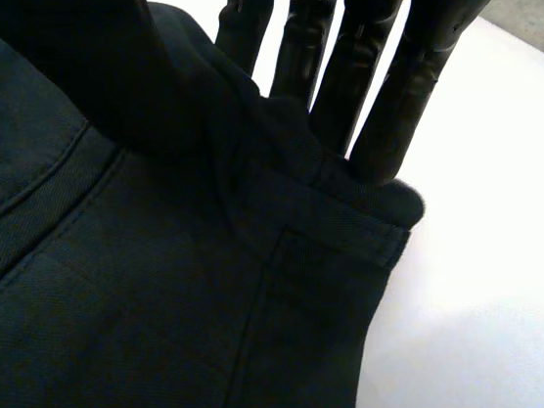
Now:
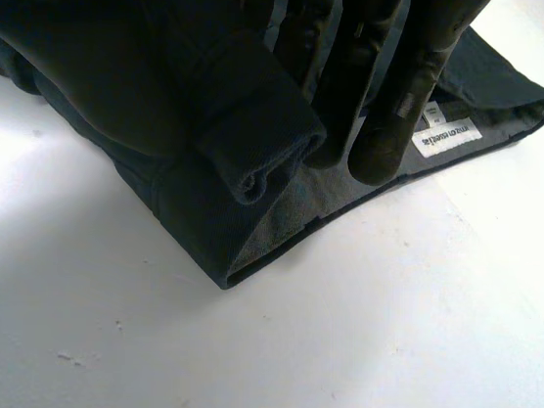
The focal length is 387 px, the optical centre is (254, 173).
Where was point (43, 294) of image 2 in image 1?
out of view
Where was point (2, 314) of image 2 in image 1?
out of view
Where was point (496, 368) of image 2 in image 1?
out of view
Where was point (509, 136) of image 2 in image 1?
out of view
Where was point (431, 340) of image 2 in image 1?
out of view
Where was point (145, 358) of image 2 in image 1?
out of view
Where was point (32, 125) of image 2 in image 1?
out of view
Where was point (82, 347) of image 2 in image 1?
out of view
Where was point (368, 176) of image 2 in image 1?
on the gripper
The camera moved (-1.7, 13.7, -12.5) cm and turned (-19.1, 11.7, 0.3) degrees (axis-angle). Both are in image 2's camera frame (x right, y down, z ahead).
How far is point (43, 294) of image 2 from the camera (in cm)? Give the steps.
Same point in image 1: out of view, so can't triangulate
Estimated depth: about 12.9 cm
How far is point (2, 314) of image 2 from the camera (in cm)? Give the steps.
Same point in image 1: out of view, so can't triangulate
Estimated depth: about 12.3 cm
